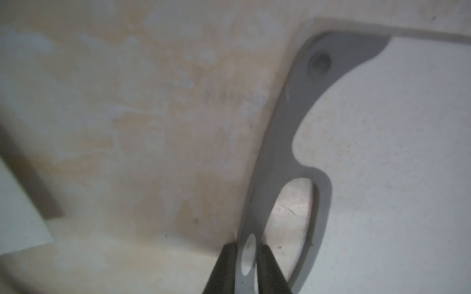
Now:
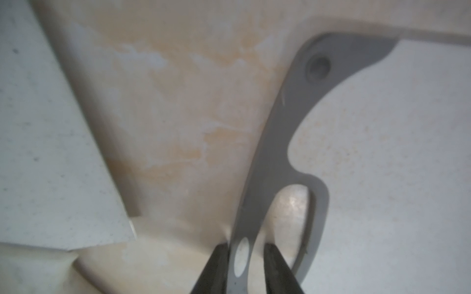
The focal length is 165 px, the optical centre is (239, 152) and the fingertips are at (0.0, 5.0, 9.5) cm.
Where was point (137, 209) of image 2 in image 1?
[59, 209]
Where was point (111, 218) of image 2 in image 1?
[22, 221]
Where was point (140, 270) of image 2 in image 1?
[79, 276]
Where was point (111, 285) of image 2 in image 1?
out of view
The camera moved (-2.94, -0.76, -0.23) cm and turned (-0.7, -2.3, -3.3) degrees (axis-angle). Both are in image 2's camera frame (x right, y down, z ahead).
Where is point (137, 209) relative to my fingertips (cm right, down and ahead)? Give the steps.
Same point in image 1: (59, 209)
Lens distortion: small
Corrected for the turn = (59, 209) rotated by (0.7, 2.3, 3.3) degrees = (71, 195)
Parallax in x = 71 - 137 = -66 px
Pixels from centre = 71 - 239 = -168 px
Depth = (focal length * move right - pixels from centre * move ahead) / parallax = (165 * (-2.94) - (-168) * (-0.23)) / (-66) = (-485.1 - 38.64) / (-66) = -523.74 / (-66) = 7.9 cm
Right of the camera = (x - centre x) * depth / focal length = (137 - 239) * 7.9 / 165 = -4.9 cm
Down from the camera = (y - centre y) * depth / focal length = (209 - 152) * 7.9 / 165 = 2.7 cm
From the fingertips = (right, down, depth) - fingertips = (-4.9, 2.7, 7.9) - (0.0, 5.0, 9.5) = (-4.9, -2.3, -1.6) cm
Between the fingers? no
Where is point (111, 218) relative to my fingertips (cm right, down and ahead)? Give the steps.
Same point in image 1: (22, 221)
Lens distortion: small
Corrected for the turn = (22, 221) rotated by (0.7, 2.3, 3.3) degrees = (37, 204)
Parallax in x = 37 - 111 = -74 px
Pixels from centre = 37 - 239 = -202 px
Depth = (focal length * move right - pixels from centre * move ahead) / parallax = (165 * (-2.94) - (-202) * (-0.23)) / (-74) = (-485.1 - 46.46) / (-74) = -531.56 / (-74) = 7.2 cm
Right of the camera ~ -5.6 cm
Down from the camera ~ 2.7 cm
From the fingertips = (right, down, depth) - fingertips = (-5.6, 2.7, 7.2) - (0.0, 5.0, 9.5) = (-5.6, -2.3, -2.3) cm
Between the fingers? no
